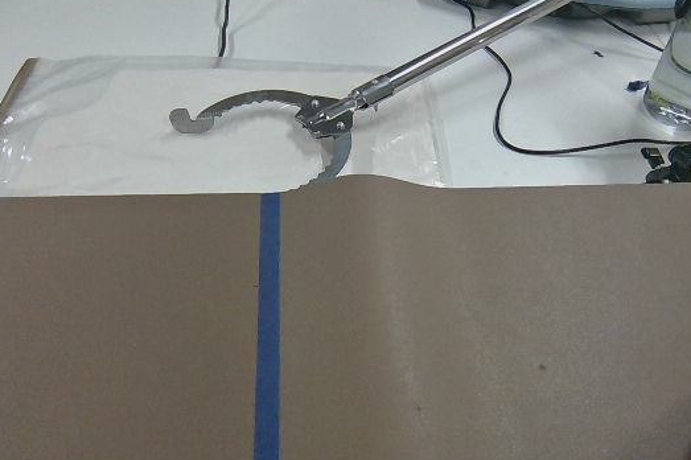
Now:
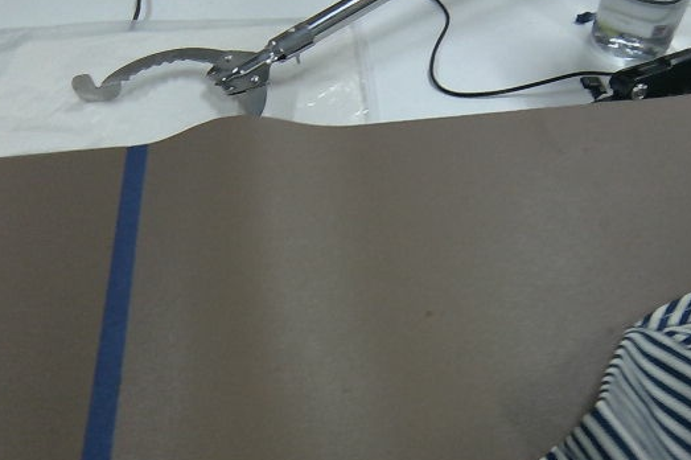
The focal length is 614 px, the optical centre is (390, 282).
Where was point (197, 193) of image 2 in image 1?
[330, 242]
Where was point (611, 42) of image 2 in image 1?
[660, 110]
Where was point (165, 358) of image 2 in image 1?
[317, 392]
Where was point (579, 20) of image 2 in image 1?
[630, 87]
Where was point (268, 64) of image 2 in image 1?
[352, 111]
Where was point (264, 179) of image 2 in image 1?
[388, 233]
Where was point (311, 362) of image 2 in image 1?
[444, 405]
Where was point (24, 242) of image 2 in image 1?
[180, 276]
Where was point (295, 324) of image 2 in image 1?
[427, 369]
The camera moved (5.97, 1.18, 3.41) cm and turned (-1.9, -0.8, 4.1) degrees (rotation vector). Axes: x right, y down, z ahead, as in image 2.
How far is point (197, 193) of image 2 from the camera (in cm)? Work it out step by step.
In image 1: (330, 242)
Lens distortion: small
Without the rotation = (330, 242) rotated by (1.9, 0.8, -4.1) degrees = (335, 226)
Parallax in x = 335 - 197 = 138 px
Pixels from centre = 335 - 390 = -55 px
Depth = (focal length * move right - pixels from centre * move ahead) / parallax = (614 * 5.97 - (-55) * 3.41) / 138 = (3665.58 - (-187.55)) / 138 = 3853.13 / 138 = 27.9 cm
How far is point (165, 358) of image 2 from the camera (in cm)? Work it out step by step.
In image 1: (317, 392)
Lens distortion: small
Without the rotation = (317, 392) rotated by (1.9, 0.8, -4.1) degrees = (333, 376)
Parallax in x = 333 - 165 = 168 px
Pixels from centre = 333 - 390 = -57 px
Depth = (focal length * move right - pixels from centre * move ahead) / parallax = (614 * 5.97 - (-57) * 3.41) / 168 = (3665.58 - (-194.37)) / 168 = 3859.95 / 168 = 23.0 cm
